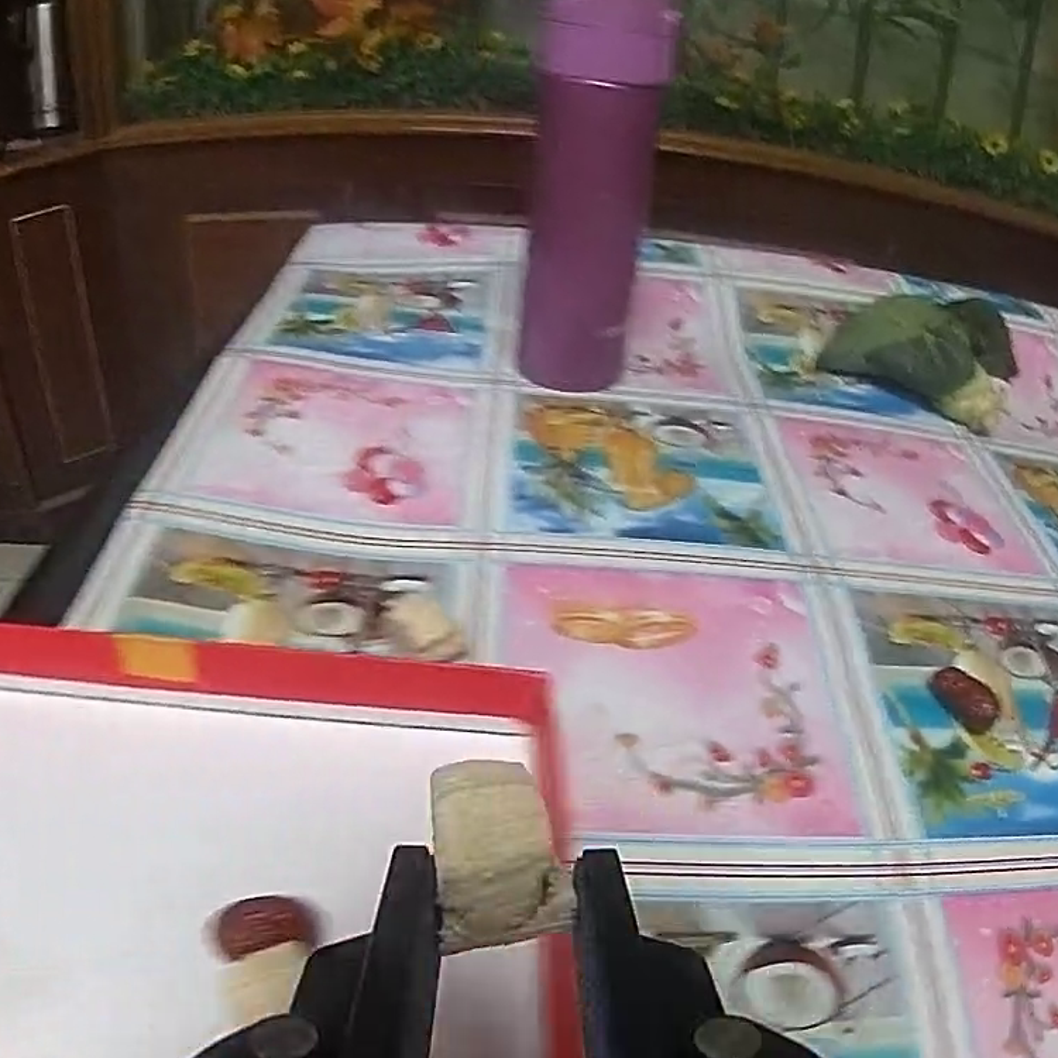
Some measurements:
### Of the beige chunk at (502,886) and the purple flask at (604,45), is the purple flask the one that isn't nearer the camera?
Yes

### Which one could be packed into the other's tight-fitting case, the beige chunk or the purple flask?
The beige chunk

